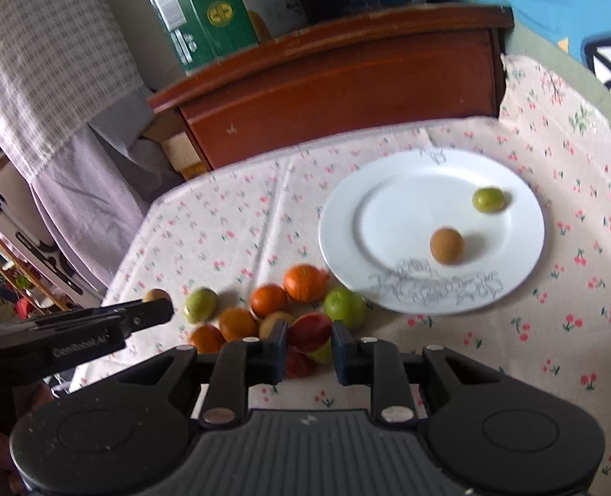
For this image, is the green fruit at column 488, row 200 less than 10 cm away from the camera? Return a boolean.
Answer: false
checking depth order, the brown fruit at column 446, row 245 or the red fruit at column 309, row 329 nearer the camera? Tell me briefly.
Answer: Going with the red fruit.
Which of the white plate at column 336, row 233 and the point at column 258, row 94 is at the greater distance from the camera? Tell me briefly.
Answer: The point at column 258, row 94 is the more distant one.
camera to the point at column 175, row 322 distance pls
[cm] Tell me briefly.
Answer: It's roughly 27.5 cm from the lens.
Please estimate how far the red fruit at column 309, row 329 lies from the white plate at column 336, row 233. [cm] Tell me briefly.
Answer: Looks like 14.2 cm.
Measure the brown fruit at column 446, row 245 to the green fruit at column 488, row 200, straight line. [cm] Tell me briefly.
Answer: roughly 6.6 cm
how far between the point at column 387, row 465 and the point at column 456, row 477
[cm] Tell me briefly.
Answer: 1.3 cm
